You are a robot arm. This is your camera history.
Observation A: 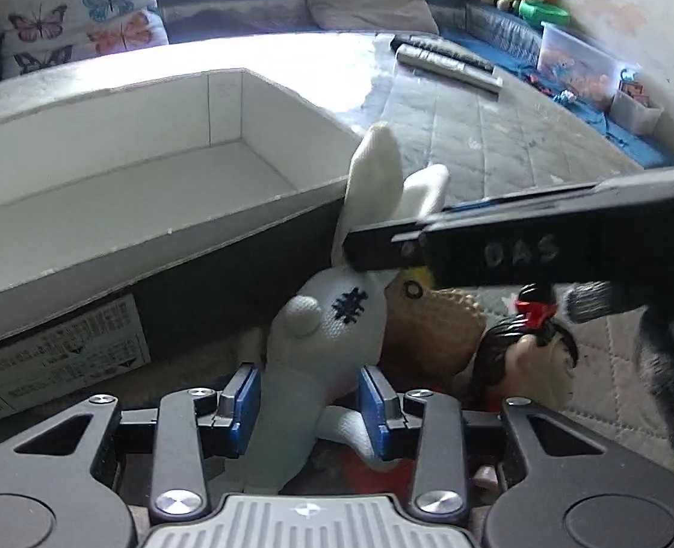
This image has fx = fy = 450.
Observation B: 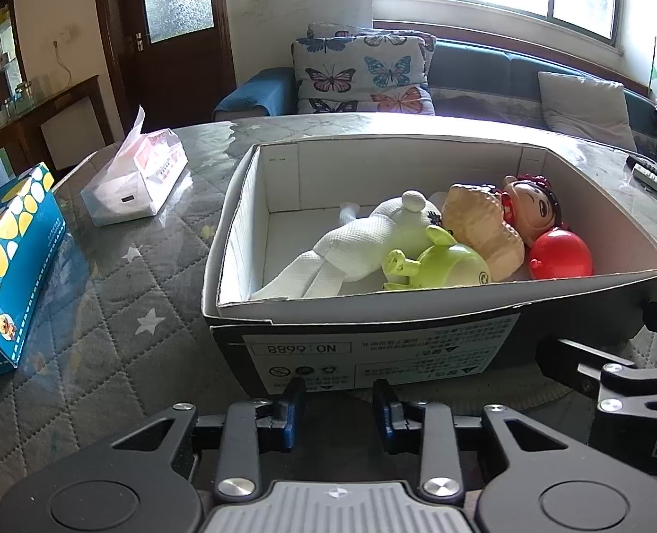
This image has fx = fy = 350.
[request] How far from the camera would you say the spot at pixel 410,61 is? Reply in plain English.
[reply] The spot at pixel 410,61 appears at a camera distance of 54.0 in.
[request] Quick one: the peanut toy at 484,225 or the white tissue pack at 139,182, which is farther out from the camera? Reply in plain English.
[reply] Of the white tissue pack at 139,182 and the peanut toy at 484,225, the camera is farther from the white tissue pack.
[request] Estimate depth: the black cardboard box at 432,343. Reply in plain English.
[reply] Seen from the camera, the black cardboard box at 432,343 lies at a depth of 5.8 in.
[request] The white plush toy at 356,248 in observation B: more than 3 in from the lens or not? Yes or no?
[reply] yes
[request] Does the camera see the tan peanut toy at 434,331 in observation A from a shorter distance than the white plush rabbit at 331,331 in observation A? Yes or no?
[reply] no
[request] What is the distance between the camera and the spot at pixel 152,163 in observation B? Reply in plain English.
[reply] The spot at pixel 152,163 in observation B appears at a camera distance of 13.4 in.
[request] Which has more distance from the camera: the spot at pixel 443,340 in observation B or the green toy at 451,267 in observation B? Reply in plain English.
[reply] Checking the green toy at 451,267 in observation B against the spot at pixel 443,340 in observation B, the farther from the camera turns out to be the green toy at 451,267 in observation B.
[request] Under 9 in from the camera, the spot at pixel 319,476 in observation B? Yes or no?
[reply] yes
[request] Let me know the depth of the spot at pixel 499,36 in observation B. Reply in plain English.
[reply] The image puts the spot at pixel 499,36 in observation B at a depth of 65.6 in.
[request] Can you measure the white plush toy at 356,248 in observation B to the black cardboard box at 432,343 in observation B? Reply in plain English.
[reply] A straight line from the white plush toy at 356,248 in observation B to the black cardboard box at 432,343 in observation B would be 2.9 in long.
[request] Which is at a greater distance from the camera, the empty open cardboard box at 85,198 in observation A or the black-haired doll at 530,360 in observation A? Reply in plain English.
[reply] Of the pair the empty open cardboard box at 85,198 in observation A and the black-haired doll at 530,360 in observation A, the one farther out is the empty open cardboard box.
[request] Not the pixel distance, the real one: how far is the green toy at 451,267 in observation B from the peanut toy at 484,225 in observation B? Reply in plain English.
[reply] The estimated distance from the peanut toy at 484,225 in observation B to the green toy at 451,267 in observation B is 2.0 in.
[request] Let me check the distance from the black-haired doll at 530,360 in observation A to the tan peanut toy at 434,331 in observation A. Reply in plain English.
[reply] A string stretched from the black-haired doll at 530,360 in observation A to the tan peanut toy at 434,331 in observation A would measure 1.8 in.
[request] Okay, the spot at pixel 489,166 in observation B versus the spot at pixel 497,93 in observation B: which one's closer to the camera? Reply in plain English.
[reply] Out of the spot at pixel 489,166 in observation B and the spot at pixel 497,93 in observation B, closest to the camera is the spot at pixel 489,166 in observation B.
